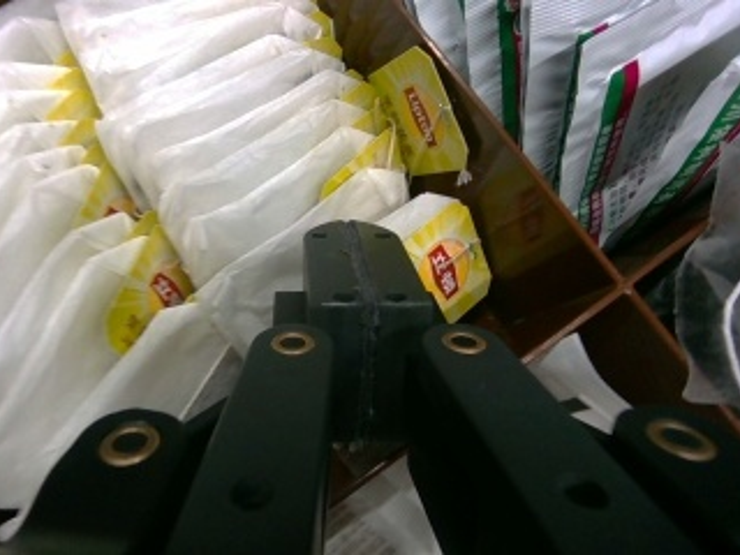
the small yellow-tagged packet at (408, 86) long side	2.8cm
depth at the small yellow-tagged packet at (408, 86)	11.5cm
